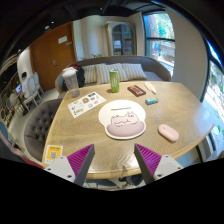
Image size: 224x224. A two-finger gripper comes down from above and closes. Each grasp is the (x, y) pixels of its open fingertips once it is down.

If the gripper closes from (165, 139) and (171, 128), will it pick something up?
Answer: Yes

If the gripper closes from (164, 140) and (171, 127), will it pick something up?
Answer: Yes

